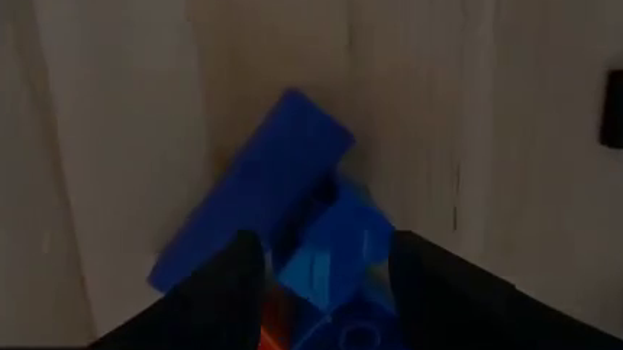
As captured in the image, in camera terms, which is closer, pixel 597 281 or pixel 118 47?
pixel 118 47

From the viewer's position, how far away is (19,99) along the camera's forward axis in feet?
0.454

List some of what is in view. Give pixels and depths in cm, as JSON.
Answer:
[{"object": "long blue block", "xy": [251, 190], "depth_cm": 13.7}, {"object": "smaller blue block", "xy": [349, 342], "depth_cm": 14.7}]

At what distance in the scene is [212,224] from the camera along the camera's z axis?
0.139 m

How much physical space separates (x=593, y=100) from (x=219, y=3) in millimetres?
124

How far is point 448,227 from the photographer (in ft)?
0.541

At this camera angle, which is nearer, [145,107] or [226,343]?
[226,343]

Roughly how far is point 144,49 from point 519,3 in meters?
0.115

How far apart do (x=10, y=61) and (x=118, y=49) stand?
1.28 inches

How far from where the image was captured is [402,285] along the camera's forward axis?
0.318 feet

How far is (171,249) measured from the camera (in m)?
0.142

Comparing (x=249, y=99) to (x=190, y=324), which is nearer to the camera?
(x=190, y=324)

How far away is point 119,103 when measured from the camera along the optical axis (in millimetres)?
142

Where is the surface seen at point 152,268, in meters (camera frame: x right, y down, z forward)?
(-0.055, 0.032, 0.158)

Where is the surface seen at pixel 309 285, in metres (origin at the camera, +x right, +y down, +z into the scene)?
(-0.001, 0.031, 0.132)

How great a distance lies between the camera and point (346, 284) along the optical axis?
0.133 meters

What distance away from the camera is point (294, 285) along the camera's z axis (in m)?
0.131

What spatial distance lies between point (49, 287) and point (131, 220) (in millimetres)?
38
